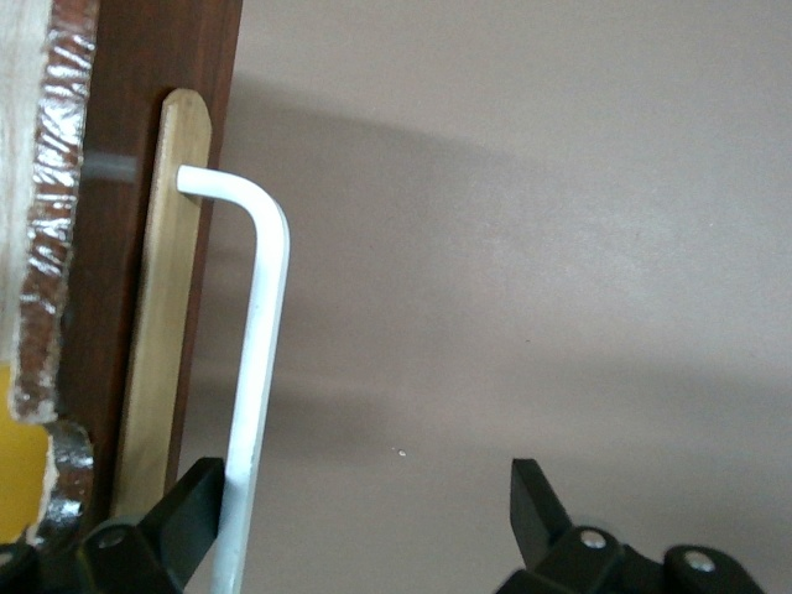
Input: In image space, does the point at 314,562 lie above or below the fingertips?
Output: In the picture, the point at 314,562 is below the fingertips.
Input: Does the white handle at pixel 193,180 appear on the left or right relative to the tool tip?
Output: Easy: left.
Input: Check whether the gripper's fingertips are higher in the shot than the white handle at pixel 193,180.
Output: No.
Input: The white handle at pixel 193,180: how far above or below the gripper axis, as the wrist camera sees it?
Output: 9.9 cm up in the tool frame.
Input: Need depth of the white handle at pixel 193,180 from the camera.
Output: Looks like 13.4 cm.
